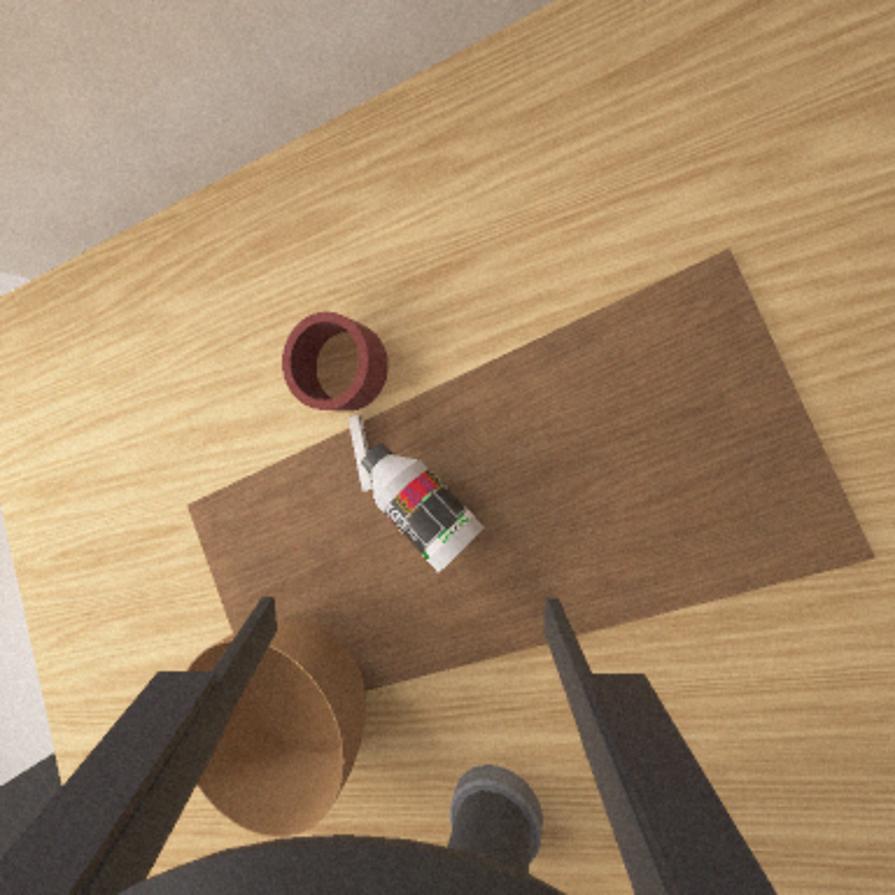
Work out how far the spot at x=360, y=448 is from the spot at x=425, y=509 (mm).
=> About 112 mm.
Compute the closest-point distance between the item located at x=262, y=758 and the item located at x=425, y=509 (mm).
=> About 142 mm.
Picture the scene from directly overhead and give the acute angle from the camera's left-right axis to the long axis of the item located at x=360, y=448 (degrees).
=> About 78 degrees.
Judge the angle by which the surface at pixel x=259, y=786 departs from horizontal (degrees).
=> About 80 degrees.
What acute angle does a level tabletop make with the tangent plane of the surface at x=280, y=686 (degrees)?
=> About 0 degrees.
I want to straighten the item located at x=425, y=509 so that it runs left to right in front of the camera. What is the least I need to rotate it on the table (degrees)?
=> About 44 degrees.
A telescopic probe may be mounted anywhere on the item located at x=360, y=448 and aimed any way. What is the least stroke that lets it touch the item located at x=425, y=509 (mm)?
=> About 13 mm.
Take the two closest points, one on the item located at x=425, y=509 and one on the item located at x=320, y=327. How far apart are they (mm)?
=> About 49 mm.
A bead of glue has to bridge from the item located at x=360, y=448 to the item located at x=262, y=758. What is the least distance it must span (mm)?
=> About 156 mm.
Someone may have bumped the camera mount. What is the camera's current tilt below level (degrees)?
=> About 74 degrees.
